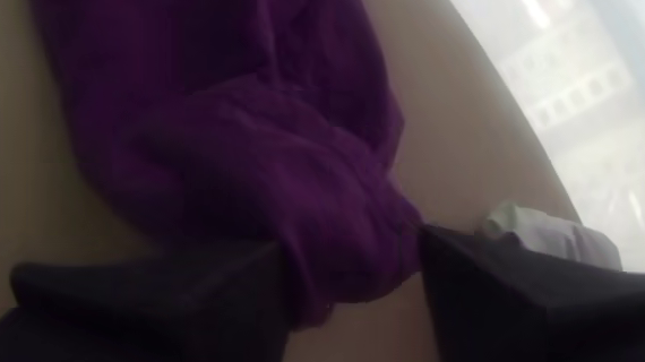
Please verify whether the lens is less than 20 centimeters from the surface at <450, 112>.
No
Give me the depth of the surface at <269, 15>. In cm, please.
30.4 centimeters
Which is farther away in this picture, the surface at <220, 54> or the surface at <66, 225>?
The surface at <220, 54>
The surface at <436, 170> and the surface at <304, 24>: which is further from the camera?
The surface at <436, 170>
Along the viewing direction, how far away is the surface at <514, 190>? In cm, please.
42.4 centimeters
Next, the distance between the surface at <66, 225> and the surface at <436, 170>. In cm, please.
32.4 centimeters
